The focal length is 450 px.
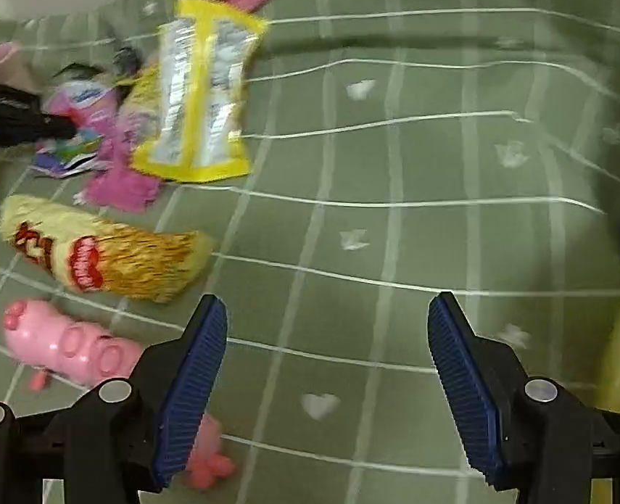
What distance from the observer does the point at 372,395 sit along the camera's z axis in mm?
203

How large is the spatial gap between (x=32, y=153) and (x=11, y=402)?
214 millimetres

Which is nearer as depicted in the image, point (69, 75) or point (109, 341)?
point (109, 341)

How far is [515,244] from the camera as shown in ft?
0.720

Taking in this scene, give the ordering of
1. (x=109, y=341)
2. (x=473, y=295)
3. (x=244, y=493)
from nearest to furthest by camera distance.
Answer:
(x=244, y=493), (x=109, y=341), (x=473, y=295)

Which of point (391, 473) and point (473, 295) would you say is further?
point (473, 295)

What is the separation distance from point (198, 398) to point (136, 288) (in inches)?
6.18

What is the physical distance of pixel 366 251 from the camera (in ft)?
0.830

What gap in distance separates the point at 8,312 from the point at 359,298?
18.9 centimetres

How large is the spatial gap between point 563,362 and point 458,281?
0.074 m

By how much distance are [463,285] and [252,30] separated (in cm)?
21.1

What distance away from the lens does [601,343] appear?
19.4cm

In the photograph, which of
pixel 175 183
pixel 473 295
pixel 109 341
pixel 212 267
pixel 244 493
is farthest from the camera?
pixel 175 183

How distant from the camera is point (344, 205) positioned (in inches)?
10.62

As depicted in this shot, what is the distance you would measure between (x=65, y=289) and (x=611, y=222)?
354mm

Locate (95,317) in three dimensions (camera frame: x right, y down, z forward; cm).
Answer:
(-12.2, 4.0, 23.5)

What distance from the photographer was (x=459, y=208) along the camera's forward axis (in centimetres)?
23.5

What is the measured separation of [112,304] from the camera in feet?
0.785

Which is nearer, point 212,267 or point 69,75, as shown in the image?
point 212,267

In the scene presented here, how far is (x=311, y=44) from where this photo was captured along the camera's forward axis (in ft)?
0.921

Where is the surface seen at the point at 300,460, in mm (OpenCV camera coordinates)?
(-5, 95, 187)

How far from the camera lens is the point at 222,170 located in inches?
11.18

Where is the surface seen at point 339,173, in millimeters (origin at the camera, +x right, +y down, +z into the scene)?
(18, -49, 276)
